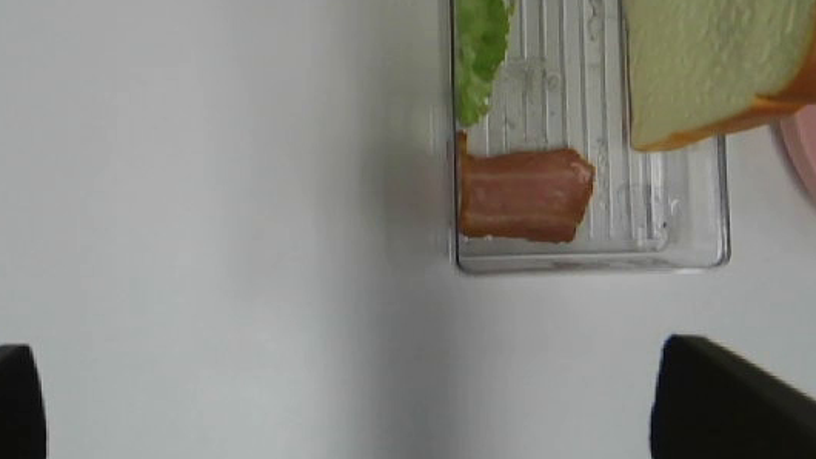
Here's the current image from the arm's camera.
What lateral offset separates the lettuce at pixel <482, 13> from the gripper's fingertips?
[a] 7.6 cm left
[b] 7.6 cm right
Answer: [b] 7.6 cm right
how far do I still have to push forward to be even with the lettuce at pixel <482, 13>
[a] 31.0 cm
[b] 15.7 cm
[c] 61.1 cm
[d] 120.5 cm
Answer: [a] 31.0 cm
